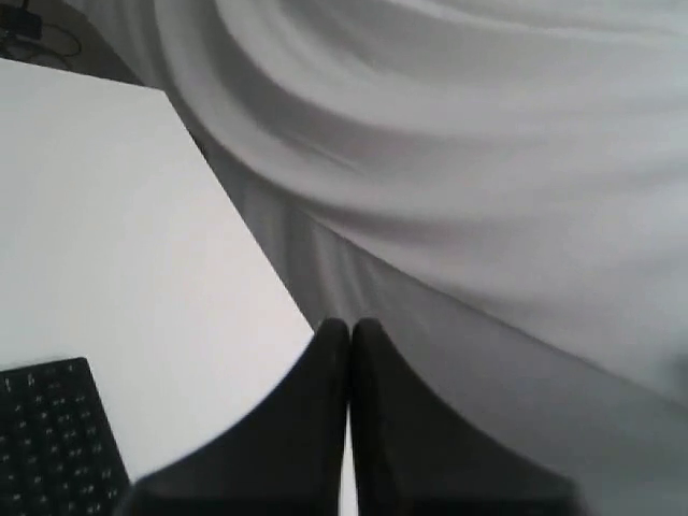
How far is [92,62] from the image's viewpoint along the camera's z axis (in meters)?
2.455

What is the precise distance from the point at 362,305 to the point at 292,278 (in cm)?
26.8

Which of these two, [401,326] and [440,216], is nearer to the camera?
[440,216]

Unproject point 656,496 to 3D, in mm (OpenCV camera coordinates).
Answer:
(590, 490, 1005)

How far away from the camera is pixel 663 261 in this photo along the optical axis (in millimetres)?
946

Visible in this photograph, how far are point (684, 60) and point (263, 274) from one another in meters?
0.789

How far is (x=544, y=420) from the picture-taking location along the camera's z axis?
112.9cm

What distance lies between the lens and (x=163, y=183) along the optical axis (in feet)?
2.991

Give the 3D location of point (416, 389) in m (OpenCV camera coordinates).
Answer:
(0.012, 0.024, 0.084)

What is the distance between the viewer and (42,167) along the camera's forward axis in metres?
0.784

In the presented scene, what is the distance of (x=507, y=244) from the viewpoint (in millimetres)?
1130

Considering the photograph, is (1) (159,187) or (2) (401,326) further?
(2) (401,326)

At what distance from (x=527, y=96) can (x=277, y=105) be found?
734mm

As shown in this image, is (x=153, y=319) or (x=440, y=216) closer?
(x=153, y=319)

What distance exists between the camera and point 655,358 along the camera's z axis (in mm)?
975

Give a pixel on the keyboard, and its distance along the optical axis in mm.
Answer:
(53, 442), 500 mm

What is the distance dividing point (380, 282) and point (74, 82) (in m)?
0.814

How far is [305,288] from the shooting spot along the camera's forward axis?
1554 millimetres
